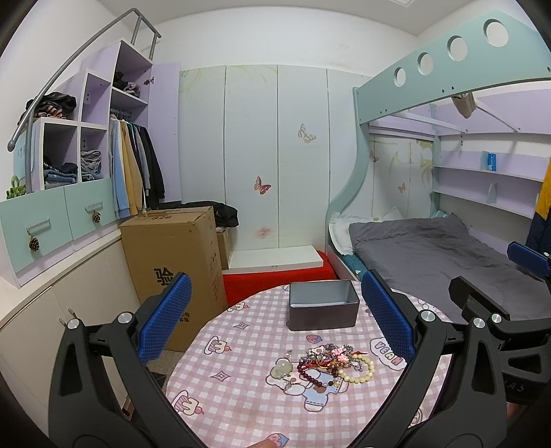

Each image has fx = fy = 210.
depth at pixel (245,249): 1638 mm.
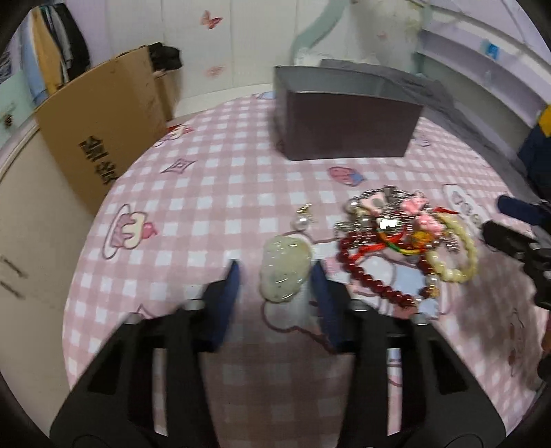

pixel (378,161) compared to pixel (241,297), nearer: Pixel (241,297).
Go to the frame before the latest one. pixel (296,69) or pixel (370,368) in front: Pixel (370,368).
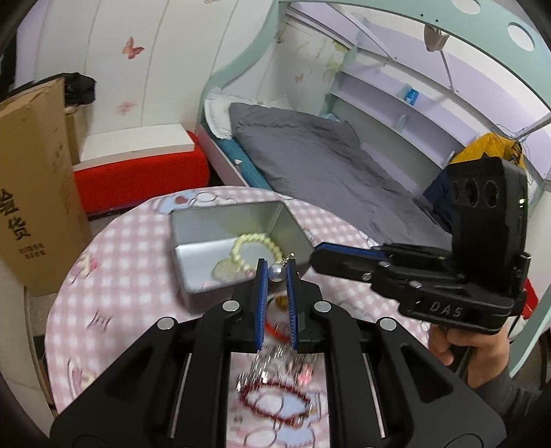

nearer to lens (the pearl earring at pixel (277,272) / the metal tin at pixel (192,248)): The pearl earring.
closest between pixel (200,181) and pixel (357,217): Pixel (357,217).
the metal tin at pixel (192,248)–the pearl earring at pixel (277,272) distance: 168 mm.
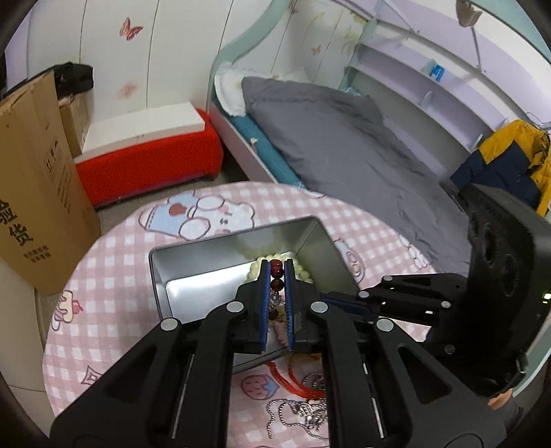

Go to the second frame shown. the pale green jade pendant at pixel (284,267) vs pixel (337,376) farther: The pale green jade pendant at pixel (284,267).
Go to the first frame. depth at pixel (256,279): 1305 mm.
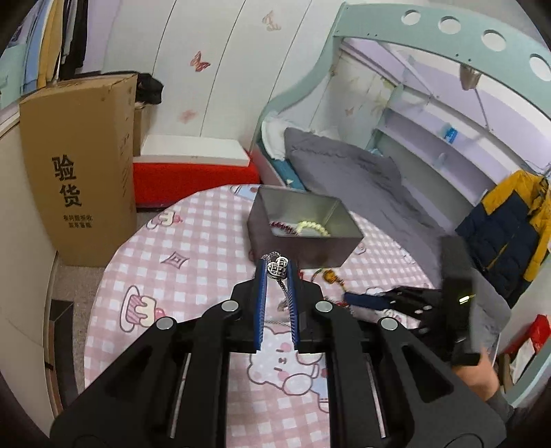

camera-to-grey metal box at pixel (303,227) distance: 358 mm.
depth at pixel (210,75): 1043 mm.
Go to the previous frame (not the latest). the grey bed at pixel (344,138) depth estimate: 933 mm.
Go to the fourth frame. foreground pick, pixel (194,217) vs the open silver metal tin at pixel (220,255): The open silver metal tin at pixel (220,255).
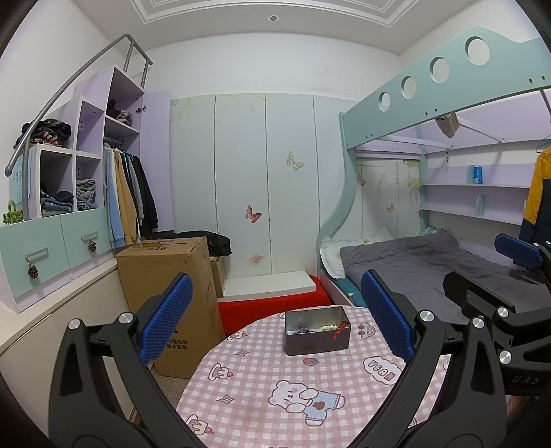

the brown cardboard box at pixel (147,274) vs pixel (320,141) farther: Pixel (320,141).
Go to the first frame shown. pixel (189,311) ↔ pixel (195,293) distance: 132 mm.
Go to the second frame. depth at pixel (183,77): 1005 mm.
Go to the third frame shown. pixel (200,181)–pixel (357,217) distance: 876 mm.
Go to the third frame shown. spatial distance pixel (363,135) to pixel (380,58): 733 mm.
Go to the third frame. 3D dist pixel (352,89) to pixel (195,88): 1283 mm.
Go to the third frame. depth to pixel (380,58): 1277 mm.
